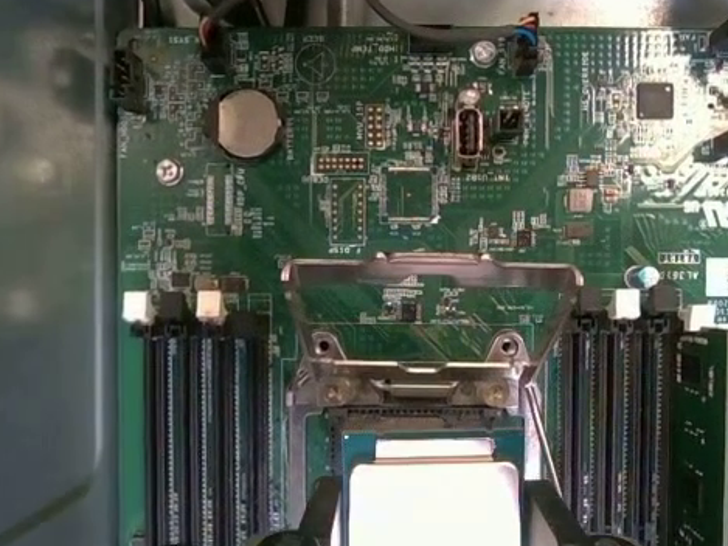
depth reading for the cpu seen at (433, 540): 129 millimetres
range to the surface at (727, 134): 177 millimetres
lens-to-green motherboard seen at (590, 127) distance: 185 millimetres
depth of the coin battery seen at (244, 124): 185 millimetres
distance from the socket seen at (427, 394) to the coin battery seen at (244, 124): 97 millimetres
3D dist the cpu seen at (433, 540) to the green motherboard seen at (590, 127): 129 millimetres
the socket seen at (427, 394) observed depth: 180 millimetres
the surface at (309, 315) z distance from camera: 188 millimetres
